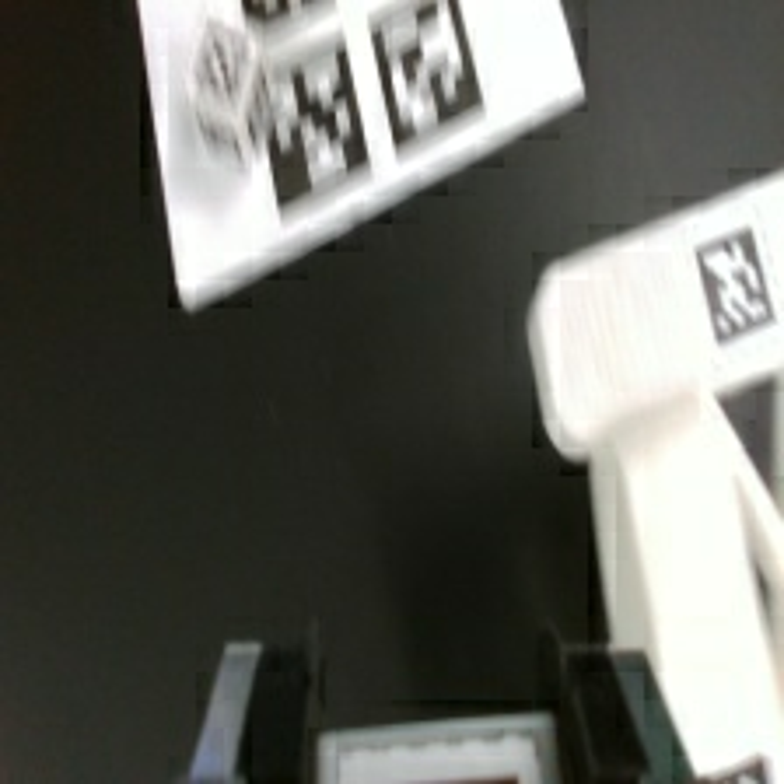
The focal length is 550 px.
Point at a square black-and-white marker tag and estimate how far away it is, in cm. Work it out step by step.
Location: (281, 127)
Endpoints: (159, 155), (582, 97)
Size in pixels = √((582 - 159)² + (155 - 97)²) = 427 px
Actual size ≈ 21.5 cm
Depth = focal length · actual size / size in pixels = 550 · 21.5 / 427 = 27.7 cm
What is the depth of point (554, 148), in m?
0.279
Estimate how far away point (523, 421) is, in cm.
25.9
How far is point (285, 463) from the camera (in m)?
0.256
